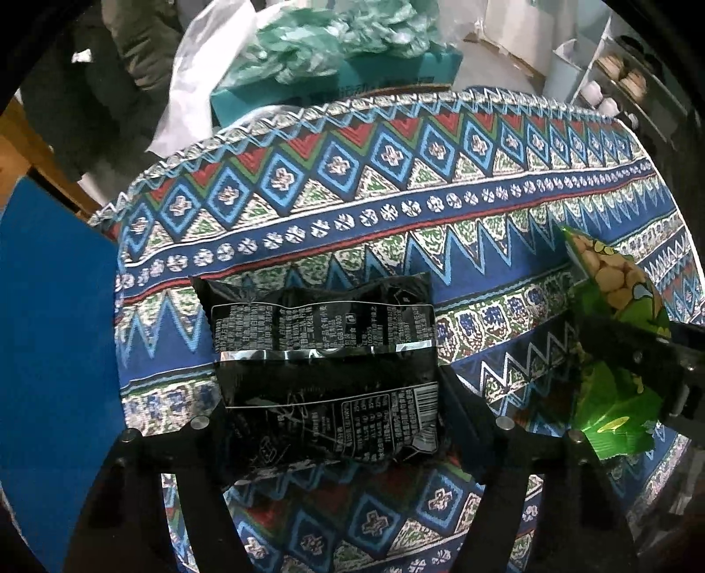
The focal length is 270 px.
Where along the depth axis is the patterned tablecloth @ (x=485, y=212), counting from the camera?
15.7 centimetres.
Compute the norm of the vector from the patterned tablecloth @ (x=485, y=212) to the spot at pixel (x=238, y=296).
15.5 centimetres.
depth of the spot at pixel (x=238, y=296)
9.2 centimetres.
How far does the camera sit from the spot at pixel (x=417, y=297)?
11.4 centimetres.
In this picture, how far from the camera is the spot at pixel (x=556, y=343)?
13.3 centimetres.
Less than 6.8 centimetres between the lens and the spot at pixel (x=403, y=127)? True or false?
False.
